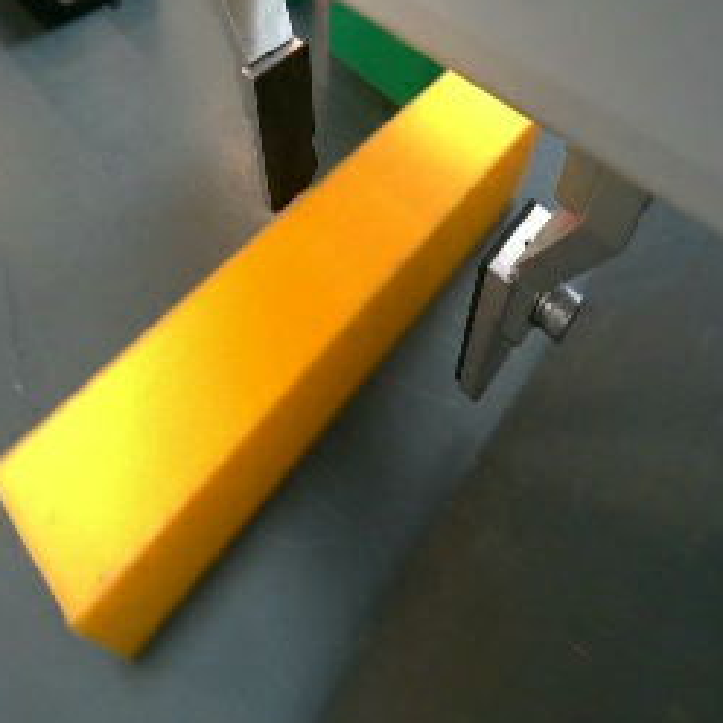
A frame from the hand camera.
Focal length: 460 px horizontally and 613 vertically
What depth does the camera see the spot at [418, 351] at, in millimeters?
171
Need depth of the spot at [118, 275] from the camera. In millimeters, please.
174
Determine whether the spot at [494, 438] is located at a distance greater than 60 millimetres from the camera.
yes
Is the gap between the camera and the spot at [695, 695] smaller than 100 millimetres?
yes
